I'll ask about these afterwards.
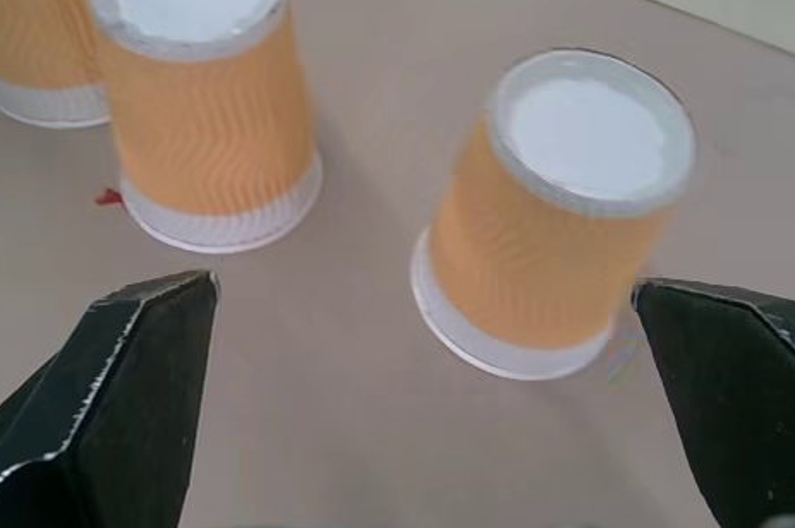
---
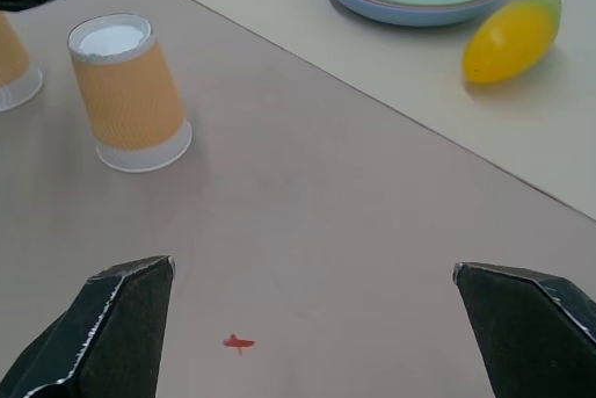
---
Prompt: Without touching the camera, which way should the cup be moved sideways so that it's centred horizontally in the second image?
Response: right

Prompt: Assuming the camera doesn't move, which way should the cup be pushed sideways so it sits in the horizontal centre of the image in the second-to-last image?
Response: left

